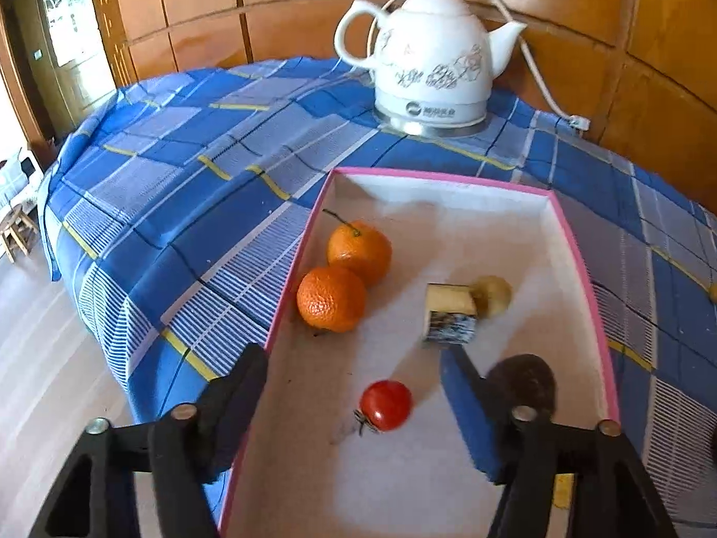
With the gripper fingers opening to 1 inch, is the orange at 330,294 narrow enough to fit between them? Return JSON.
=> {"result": false}
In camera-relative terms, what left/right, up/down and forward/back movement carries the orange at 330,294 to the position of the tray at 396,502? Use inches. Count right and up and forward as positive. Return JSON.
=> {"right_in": 1.3, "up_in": -3.9, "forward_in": -1.7}
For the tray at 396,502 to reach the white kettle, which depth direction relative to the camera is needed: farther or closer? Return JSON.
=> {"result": "farther"}
